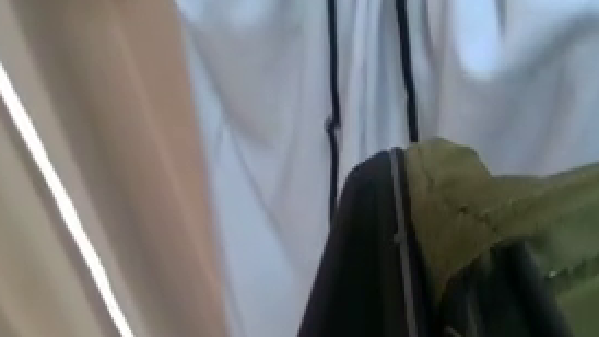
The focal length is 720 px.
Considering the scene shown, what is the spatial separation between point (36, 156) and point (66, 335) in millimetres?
279

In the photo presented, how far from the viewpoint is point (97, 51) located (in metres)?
0.737

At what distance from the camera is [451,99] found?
405 millimetres

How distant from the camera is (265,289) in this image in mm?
676

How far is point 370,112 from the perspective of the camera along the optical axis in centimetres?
44.7

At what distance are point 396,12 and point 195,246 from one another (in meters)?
0.568

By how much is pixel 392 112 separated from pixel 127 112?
41.5 cm

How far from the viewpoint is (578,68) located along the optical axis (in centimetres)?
34.8

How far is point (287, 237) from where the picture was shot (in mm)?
604

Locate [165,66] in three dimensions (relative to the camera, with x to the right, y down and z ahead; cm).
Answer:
(-14.1, -10.8, 77.7)

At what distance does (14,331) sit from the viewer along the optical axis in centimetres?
94.4

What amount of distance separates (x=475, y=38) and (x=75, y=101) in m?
0.490

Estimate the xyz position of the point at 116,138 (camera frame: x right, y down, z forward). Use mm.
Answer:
(-194, -32, 788)

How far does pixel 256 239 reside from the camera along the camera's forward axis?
0.636 m

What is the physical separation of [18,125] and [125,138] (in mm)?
106

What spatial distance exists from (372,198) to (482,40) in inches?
11.07

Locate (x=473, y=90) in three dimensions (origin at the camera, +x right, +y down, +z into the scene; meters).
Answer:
(0.096, -0.043, 0.392)

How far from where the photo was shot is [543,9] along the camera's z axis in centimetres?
33.7
